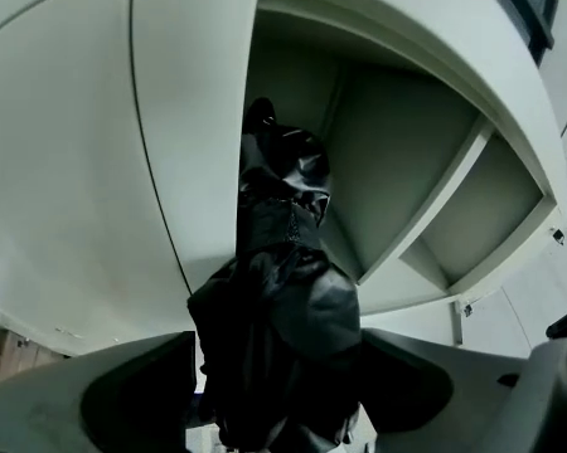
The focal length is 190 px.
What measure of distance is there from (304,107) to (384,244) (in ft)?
1.128

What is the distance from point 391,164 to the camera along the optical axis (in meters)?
0.228

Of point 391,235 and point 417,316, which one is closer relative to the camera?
point 391,235

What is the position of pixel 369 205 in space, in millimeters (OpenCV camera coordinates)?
(125, -31, 264)

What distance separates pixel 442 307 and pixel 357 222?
24.7cm

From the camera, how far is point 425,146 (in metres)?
0.174

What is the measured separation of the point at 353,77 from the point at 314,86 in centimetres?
8.6

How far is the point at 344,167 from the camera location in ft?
1.124

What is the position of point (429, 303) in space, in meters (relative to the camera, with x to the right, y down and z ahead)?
(0.261, 0.133, 0.278)

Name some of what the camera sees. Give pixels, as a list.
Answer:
- umbrella (276,296)

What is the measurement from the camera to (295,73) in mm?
339

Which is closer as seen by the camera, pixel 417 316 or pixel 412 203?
pixel 412 203

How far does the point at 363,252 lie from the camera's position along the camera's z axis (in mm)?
270

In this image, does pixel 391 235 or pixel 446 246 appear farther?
pixel 446 246

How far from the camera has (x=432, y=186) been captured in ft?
0.543

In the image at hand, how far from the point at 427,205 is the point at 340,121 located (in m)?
0.275

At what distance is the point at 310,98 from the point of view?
381mm

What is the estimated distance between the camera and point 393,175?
222 millimetres
